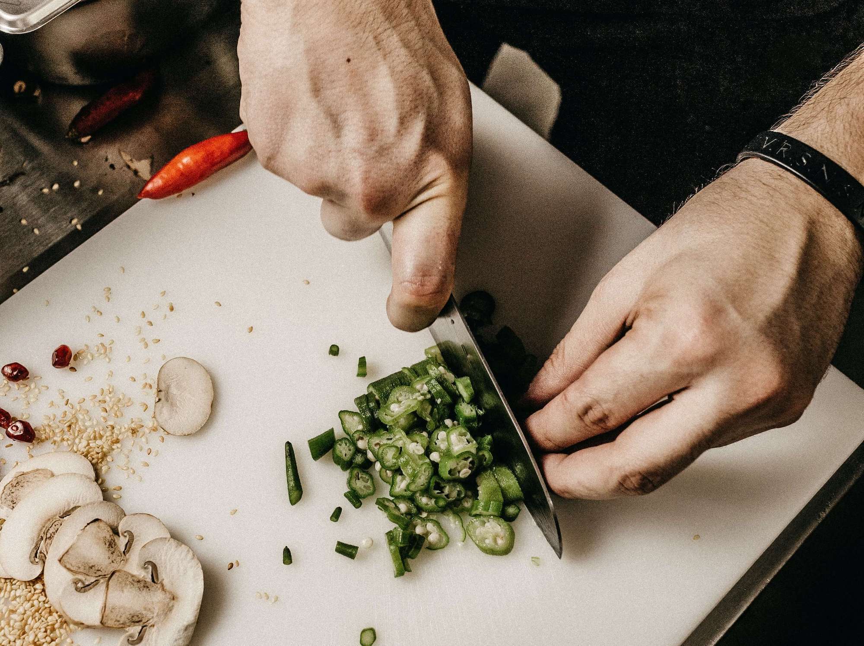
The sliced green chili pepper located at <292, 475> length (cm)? About 2.8 cm.
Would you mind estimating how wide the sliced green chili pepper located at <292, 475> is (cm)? About 0.6 cm.
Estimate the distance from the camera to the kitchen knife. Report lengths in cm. About 36.8 cm.
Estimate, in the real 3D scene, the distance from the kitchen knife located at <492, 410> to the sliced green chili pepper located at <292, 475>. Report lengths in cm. About 9.8 cm.
